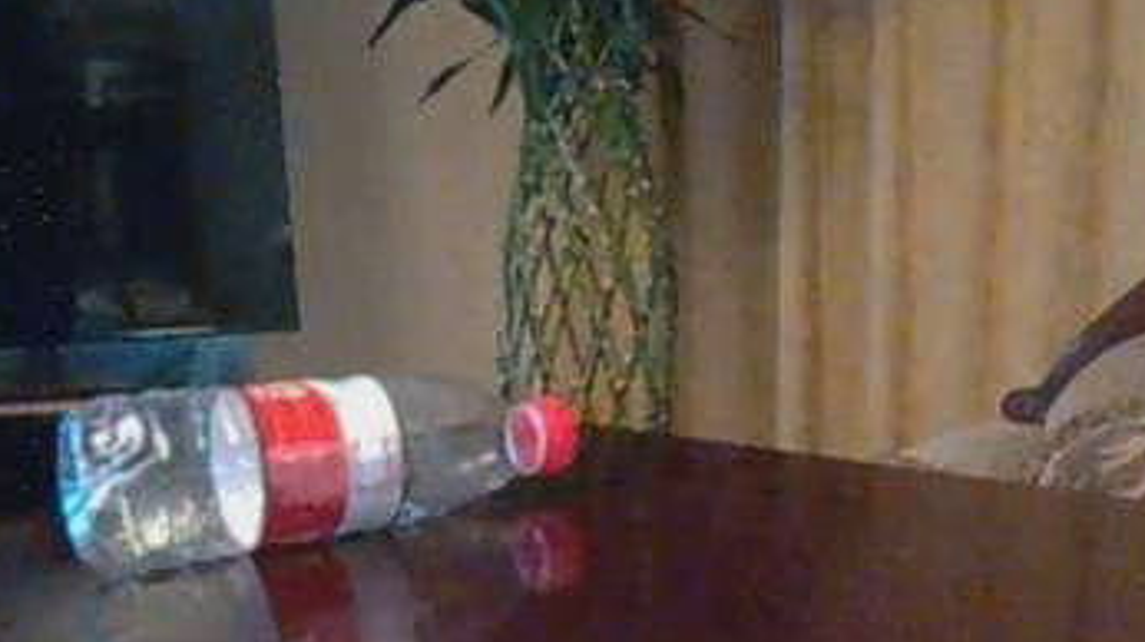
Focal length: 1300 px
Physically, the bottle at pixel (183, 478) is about 20.9 cm in length.
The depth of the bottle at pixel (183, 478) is 46.7 cm.
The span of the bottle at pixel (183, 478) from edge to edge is 6.1 cm.
